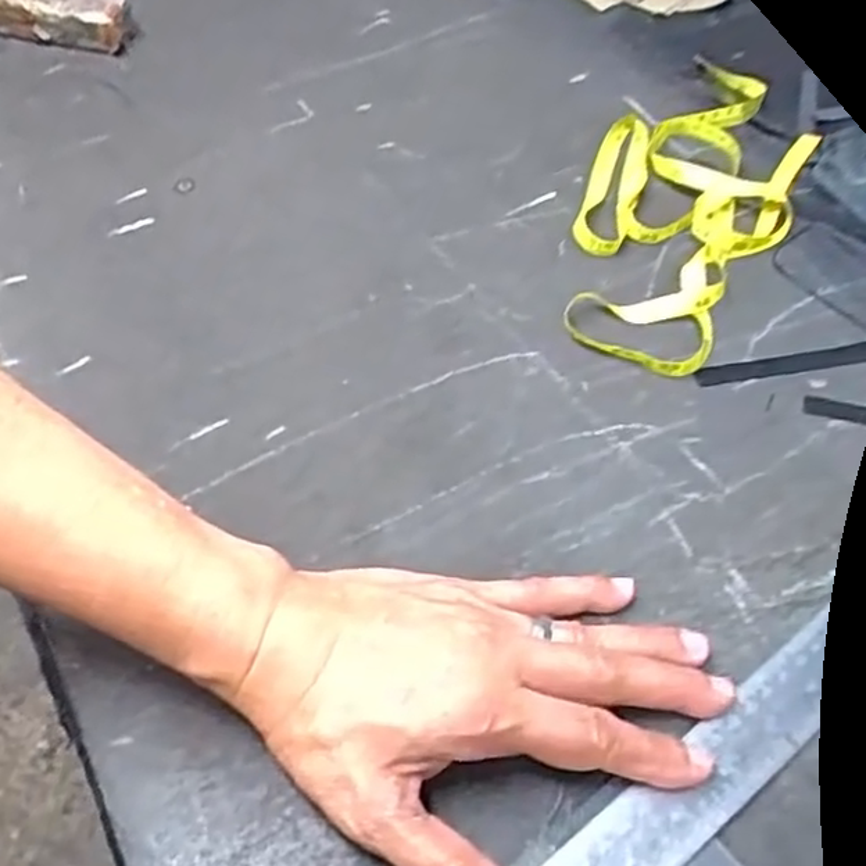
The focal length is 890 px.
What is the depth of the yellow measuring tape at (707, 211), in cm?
55.0
